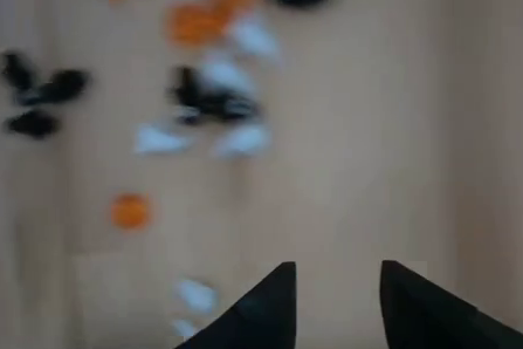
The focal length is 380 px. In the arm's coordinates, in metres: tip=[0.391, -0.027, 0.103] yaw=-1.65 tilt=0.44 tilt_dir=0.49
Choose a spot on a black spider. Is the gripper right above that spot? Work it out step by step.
Black spider: pixel (34, 94)
Spot straight below the gripper: (364, 245)
Gap right in the image ≈ -0.221 m
Gap up in the image ≈ 0.098 m
Image right, in the arm's axes = (cos(yaw), sin(yaw)) = (cos(-1.65), sin(-1.65)) = (-0.079, -0.997)
Image up, in the arm's axes = (-sin(yaw), cos(yaw)) = (0.997, -0.079)
Move = gap right × image right + gap up × image up = -0.221 × (-0.079, -0.997) + 0.098 × (0.997, -0.079) = (0.115, 0.213) m
Target = tip + move = (0.391, -0.027) + (0.115, 0.213) = (0.506, 0.186) m
Length of the move = √(0.115² + 0.213²) = 0.242 m
Lined up (within 0.02 m)? 0.242 ≥ 0.02, so no
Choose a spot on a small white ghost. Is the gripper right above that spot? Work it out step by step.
Small white ghost: pixel (157, 141)
Spot straight below the gripper: (364, 245)
Gap right in the image ≈ -0.124 m
Gap up in the image ≈ 0.061 m
Image right, in the arm's axes = (cos(yaw), sin(yaw)) = (cos(-1.65), sin(-1.65)) = (-0.079, -0.997)
Image up, in the arm's axes = (-sin(yaw), cos(yaw)) = (0.997, -0.079)
Move = gap right × image right + gap up × image up = -0.124 × (-0.079, -0.997) + 0.061 × (0.997, -0.079) = (0.071, 0.119) m
Target = tip + move = (0.391, -0.027) + (0.071, 0.119) = (0.462, 0.092) m
Length of the move = √(0.071² + 0.119²) = 0.139 m
Lined up (within 0.02 m)? 0.139 ≥ 0.02, so no
